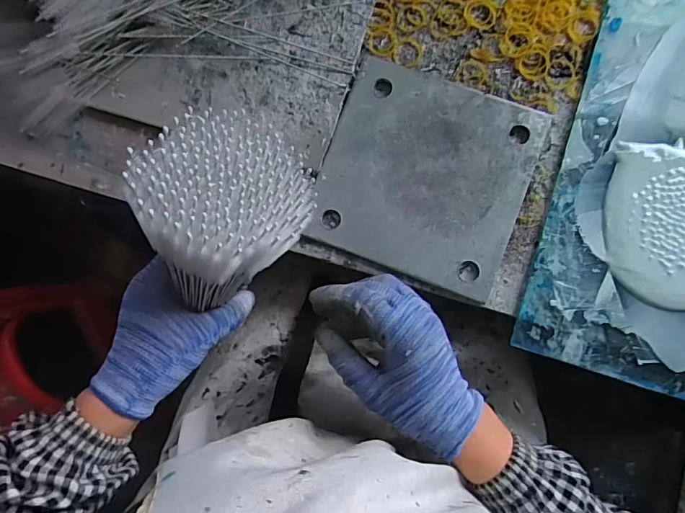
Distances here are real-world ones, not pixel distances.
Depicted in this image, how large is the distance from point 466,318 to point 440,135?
0.196 m

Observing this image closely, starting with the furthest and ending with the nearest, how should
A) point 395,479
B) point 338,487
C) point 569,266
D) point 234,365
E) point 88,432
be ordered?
1. point 234,365
2. point 569,266
3. point 88,432
4. point 395,479
5. point 338,487

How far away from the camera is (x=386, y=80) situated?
17.69 inches

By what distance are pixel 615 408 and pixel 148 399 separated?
1162 millimetres

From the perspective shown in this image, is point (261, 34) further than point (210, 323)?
Yes

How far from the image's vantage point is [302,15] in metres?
0.456

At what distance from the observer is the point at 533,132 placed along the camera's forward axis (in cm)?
43.5

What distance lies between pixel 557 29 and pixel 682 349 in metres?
0.328

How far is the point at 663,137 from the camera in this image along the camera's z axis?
43.4 centimetres

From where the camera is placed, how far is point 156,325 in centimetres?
32.7

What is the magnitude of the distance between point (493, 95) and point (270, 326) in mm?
332

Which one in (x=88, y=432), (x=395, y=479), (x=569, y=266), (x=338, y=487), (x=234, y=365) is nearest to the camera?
(x=338, y=487)

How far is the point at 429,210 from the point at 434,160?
0.161 ft

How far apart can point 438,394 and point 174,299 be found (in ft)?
0.675

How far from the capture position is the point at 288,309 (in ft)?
1.663

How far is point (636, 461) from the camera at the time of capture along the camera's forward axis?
1.088 m

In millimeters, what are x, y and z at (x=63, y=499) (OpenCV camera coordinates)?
(-176, 153, 284)

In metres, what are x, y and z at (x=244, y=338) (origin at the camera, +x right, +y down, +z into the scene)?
(-0.106, 0.089, 0.493)

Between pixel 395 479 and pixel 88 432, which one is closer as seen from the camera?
pixel 395 479

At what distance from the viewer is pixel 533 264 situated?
42.6cm

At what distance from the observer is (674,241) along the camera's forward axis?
16.35 inches

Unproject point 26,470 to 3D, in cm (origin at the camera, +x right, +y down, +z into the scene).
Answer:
(-20.0, 13.5, 28.6)
